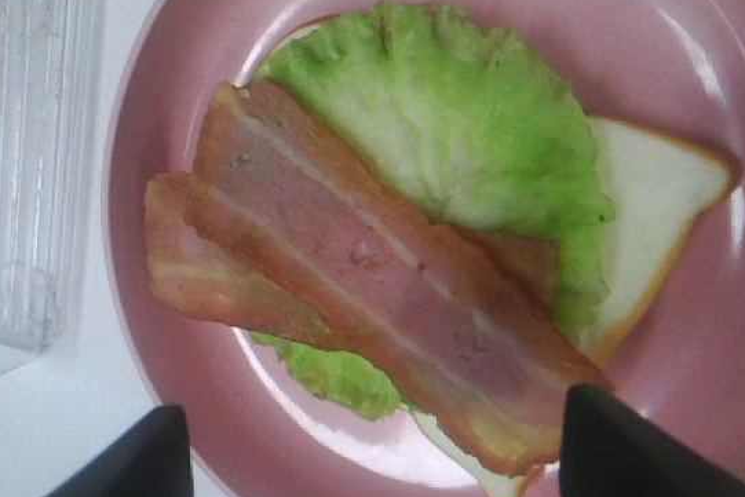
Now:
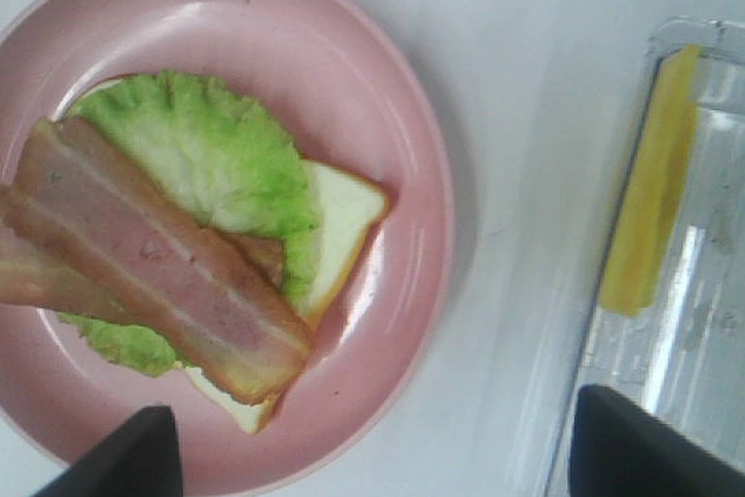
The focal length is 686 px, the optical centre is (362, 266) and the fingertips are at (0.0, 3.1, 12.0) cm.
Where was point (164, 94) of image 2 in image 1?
[378, 37]
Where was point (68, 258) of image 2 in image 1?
[260, 263]
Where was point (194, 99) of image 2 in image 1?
[420, 40]
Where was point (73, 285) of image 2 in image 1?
[268, 298]
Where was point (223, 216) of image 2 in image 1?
[463, 206]
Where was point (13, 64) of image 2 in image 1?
[188, 15]
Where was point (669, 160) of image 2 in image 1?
out of view
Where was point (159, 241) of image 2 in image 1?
[374, 242]
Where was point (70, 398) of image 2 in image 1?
[271, 437]
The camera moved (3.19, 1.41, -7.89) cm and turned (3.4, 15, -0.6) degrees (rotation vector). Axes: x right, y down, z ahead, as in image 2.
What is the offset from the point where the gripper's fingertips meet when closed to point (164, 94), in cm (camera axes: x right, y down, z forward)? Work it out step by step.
In image 1: (378, 37)
Lens distortion: small
Without the rotation = (378, 37) rotated by (-3.4, -15, 0.6) degrees = (199, 75)
Parallax in x = 199 − 164 = 35 px
Pixels from centre = 199 − 362 = -163 px
Depth = (focal length × move right − pixels from centre × move ahead) ÷ parallax = (686 × 3.19 − (-163) × (-7.89)) ÷ 35 = (2188.34 − 1286.07) ÷ 35 = 902.27 ÷ 35 = 25.8 cm
Right of the camera = (x − centre x) × depth ÷ focal length = (164 − 362) × 25.8 ÷ 686 = -7.4 cm
Down from the camera = (y − centre y) × depth ÷ focal length = (94 − 266) × 25.8 ÷ 686 = -6.5 cm
From the fingertips = (right, down, depth) − fingertips = (-7.4, -6.5, 25.8) − (0.0, 3.1, 12.0) = (-7.4, -9.6, 13.8) cm
Between the fingers? no
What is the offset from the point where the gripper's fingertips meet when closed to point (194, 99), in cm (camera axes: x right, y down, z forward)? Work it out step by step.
In image 1: (420, 40)
Lens distortion: small
Without the rotation = (420, 40) rotated by (-3.4, -15, 0.6) degrees = (242, 82)
Parallax in x = 242 − 194 = 48 px
Pixels from centre = 242 − 362 = -120 px
Depth = (focal length × move right − pixels from centre × move ahead) ÷ parallax = (686 × 3.19 − (-120) × (-7.89)) ÷ 48 = (2188.34 − 946.8) ÷ 48 = 1241.54 ÷ 48 = 25.9 cm
Right of the camera = (x − centre x) × depth ÷ focal length = (194 − 362) × 25.9 ÷ 686 = -6.3 cm
Down from the camera = (y − centre y) × depth ÷ focal length = (99 − 266) × 25.9 ÷ 686 = -6.3 cm
From the fingertips = (right, down, depth) − fingertips = (-6.3, -6.3, 25.9) − (0.0, 3.1, 12.0) = (-6.3, -9.4, 13.9) cm
Between the fingers? no
